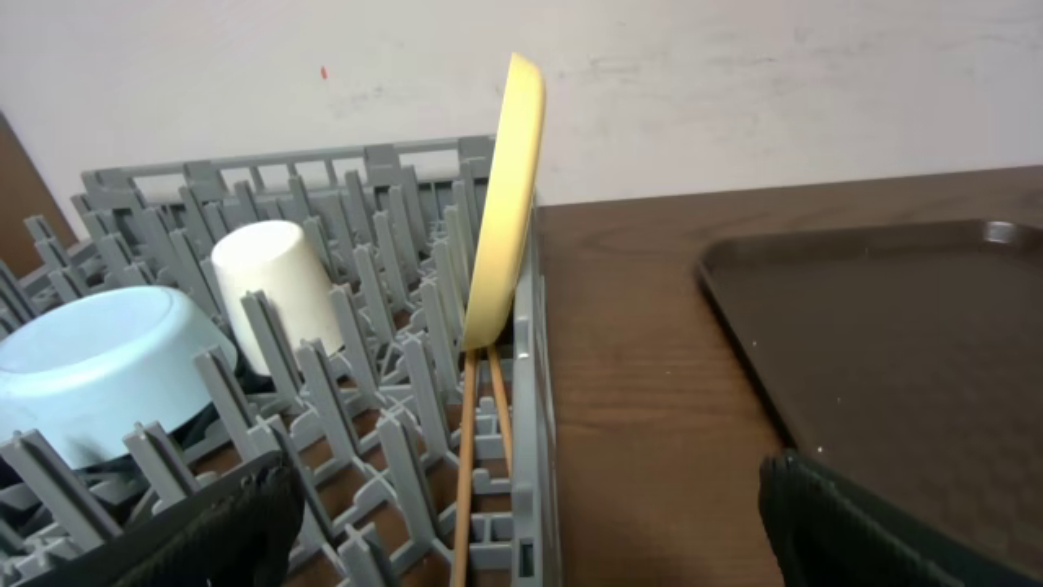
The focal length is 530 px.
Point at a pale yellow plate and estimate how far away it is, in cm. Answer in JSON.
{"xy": [515, 155], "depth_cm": 25.0}
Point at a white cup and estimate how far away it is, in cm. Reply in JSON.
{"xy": [263, 258], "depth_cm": 32.0}
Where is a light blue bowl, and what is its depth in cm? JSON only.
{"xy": [100, 374], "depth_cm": 25.5}
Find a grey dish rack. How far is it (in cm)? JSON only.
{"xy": [388, 220], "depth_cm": 39.9}
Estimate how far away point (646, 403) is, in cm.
33.4
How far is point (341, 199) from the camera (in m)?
0.490
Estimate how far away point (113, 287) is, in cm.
46.3
